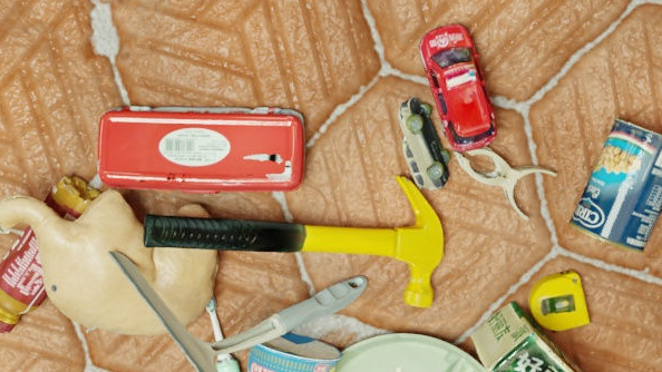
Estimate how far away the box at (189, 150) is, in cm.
100.6
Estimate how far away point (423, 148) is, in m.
0.97
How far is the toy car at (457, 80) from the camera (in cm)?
95.8
